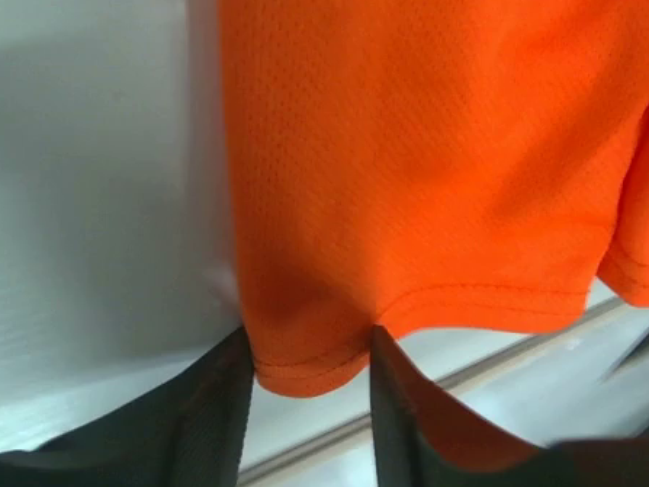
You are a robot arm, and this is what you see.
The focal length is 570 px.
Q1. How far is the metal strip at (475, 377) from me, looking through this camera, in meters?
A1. 0.255

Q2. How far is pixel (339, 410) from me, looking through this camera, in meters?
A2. 0.212

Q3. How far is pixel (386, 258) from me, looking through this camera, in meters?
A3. 0.133

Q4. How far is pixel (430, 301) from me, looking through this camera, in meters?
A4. 0.155

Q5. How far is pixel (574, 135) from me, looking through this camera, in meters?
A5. 0.130

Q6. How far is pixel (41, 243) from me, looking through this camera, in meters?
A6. 0.096

